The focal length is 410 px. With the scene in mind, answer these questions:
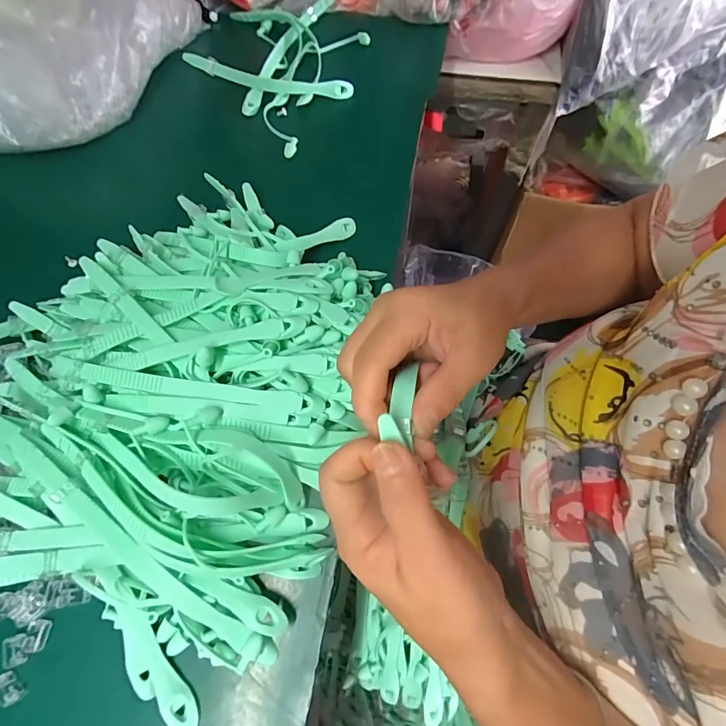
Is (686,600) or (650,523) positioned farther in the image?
(650,523)

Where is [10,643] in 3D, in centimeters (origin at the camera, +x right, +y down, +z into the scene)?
(-22.2, 17.7, 25.8)

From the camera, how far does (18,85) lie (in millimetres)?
372

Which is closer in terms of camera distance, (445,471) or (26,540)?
(445,471)

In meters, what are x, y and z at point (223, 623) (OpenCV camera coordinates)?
(-0.086, 0.160, 0.251)

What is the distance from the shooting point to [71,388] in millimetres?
299

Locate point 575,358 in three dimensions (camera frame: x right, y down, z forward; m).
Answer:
(0.150, -0.003, 0.289)

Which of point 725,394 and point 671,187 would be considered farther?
point 671,187

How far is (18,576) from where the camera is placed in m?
0.263

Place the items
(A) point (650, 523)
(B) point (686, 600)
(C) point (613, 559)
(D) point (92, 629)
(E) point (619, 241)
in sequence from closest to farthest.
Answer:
(B) point (686, 600) < (A) point (650, 523) < (C) point (613, 559) < (D) point (92, 629) < (E) point (619, 241)

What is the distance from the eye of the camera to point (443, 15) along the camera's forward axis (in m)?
0.510

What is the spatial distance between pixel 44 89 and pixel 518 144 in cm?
63.9

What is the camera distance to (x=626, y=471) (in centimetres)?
21.7

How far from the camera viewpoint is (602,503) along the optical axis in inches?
9.17

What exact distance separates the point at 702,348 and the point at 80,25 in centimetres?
57.3

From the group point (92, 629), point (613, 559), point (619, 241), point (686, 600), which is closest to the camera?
point (686, 600)

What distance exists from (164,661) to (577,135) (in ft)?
3.006

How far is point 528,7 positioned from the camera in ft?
1.724

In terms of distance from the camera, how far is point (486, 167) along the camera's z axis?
4.341 ft

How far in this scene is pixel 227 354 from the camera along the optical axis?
0.966 feet

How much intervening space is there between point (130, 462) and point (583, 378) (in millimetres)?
304

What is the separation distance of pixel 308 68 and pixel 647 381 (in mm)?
494

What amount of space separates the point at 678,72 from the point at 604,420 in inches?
27.70
